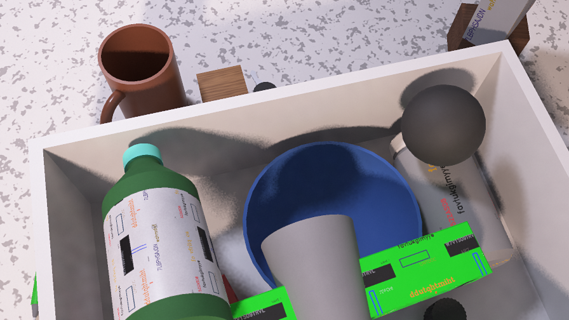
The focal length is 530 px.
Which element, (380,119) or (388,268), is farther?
(380,119)

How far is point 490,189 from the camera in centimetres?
52.4

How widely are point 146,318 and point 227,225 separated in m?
0.209

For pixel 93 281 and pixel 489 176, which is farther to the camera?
pixel 489 176

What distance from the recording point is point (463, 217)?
439mm

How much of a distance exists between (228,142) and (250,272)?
0.392 ft

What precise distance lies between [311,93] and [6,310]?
1.070 feet

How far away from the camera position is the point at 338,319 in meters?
0.355

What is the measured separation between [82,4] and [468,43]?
429mm

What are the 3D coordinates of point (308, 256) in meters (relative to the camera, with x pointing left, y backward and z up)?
(-0.016, -0.369, -0.066)

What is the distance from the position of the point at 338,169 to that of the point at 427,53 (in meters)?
0.194

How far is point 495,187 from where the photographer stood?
515mm

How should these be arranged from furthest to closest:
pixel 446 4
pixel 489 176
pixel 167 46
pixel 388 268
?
pixel 446 4 > pixel 489 176 > pixel 167 46 > pixel 388 268

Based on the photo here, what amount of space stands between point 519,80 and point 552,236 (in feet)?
0.430

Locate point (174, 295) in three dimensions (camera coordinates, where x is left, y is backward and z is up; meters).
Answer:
(0.063, -0.304, -0.077)

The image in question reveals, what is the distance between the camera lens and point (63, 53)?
588 mm

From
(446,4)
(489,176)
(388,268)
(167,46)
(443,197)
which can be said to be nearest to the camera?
(388,268)

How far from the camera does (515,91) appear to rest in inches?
17.56

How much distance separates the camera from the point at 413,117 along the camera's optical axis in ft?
1.378

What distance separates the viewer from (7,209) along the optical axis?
0.509m

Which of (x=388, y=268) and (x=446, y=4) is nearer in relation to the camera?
(x=388, y=268)

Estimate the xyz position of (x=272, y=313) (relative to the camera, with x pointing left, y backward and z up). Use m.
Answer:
(0.008, -0.369, -0.106)

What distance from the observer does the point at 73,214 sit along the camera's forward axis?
1.461 ft
